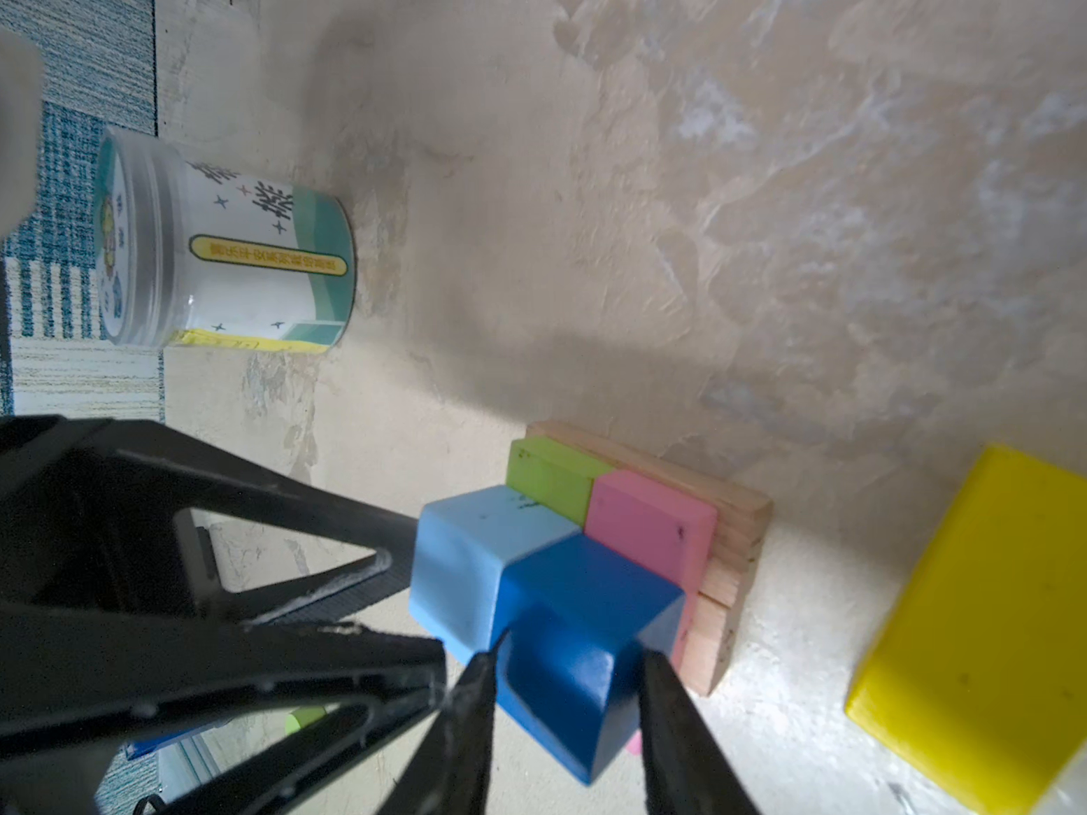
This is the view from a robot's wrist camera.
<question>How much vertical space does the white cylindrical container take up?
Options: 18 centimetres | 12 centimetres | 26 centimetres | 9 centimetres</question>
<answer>9 centimetres</answer>
